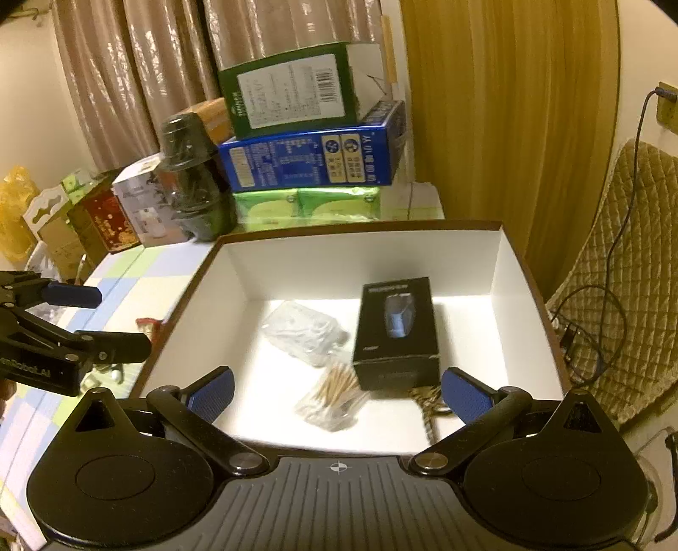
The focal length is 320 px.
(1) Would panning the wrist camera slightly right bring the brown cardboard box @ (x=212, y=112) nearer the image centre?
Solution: no
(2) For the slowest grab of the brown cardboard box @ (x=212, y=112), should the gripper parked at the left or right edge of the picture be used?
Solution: right
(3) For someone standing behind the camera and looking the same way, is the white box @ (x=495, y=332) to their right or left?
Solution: right
